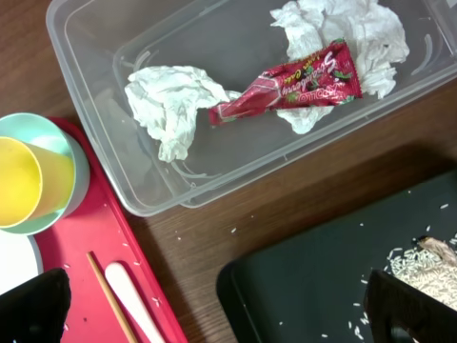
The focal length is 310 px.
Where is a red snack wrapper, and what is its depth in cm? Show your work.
Location: (313, 81)
Opposite edges: (210, 117), (354, 66)
Apparent size = sqrt((354 - 210)^2 + (117 - 66)^2) = 153 px
Real size: about 13.3 cm
Distance from the camera = focal length * real size / apparent size = 310 * 13.3 / 153 = 26.9 cm
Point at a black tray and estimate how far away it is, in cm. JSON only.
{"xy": [290, 289], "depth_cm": 29.9}
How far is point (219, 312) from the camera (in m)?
0.309
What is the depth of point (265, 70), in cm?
30.8
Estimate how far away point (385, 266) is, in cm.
28.6
